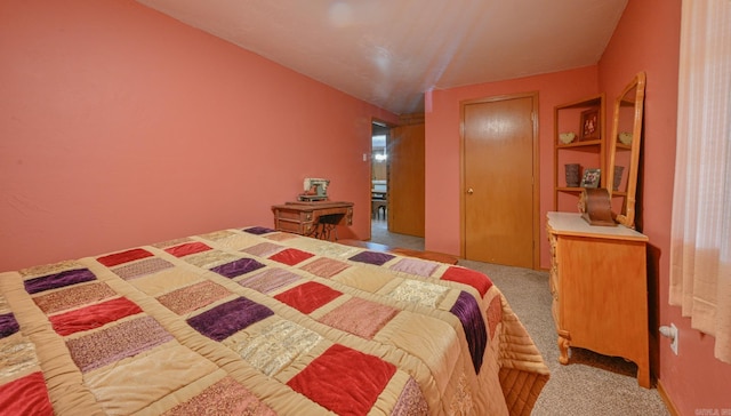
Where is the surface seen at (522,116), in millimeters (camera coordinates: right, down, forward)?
(1877, -1099, 3301)

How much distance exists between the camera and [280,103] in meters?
2.99

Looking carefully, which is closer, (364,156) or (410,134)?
(364,156)

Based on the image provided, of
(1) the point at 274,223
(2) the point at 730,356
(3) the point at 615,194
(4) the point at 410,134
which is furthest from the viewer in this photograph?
(4) the point at 410,134

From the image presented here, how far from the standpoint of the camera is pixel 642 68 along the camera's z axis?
1.68m

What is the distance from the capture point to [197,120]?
2.30 metres

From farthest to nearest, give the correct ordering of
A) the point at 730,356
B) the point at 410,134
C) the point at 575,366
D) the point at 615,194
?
the point at 410,134, the point at 615,194, the point at 575,366, the point at 730,356

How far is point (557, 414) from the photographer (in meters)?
1.30

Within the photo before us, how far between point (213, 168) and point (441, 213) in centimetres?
285

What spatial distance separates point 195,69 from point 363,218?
110 inches

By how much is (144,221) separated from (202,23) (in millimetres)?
1629

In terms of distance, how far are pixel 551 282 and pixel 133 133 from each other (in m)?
3.34

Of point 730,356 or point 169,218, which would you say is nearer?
point 730,356

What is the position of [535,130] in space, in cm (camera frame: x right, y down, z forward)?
(199, -90, 324)

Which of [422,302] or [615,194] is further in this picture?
[615,194]

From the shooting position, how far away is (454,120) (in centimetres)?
370

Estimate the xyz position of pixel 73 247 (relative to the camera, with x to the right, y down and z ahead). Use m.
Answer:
(-1.85, 0.25, 1.75)

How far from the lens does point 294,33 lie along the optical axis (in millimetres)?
2379

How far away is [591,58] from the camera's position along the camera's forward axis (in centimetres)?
284

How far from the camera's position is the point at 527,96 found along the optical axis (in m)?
3.26

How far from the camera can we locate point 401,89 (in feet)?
12.4

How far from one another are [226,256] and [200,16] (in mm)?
1958

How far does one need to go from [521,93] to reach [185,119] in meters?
3.53
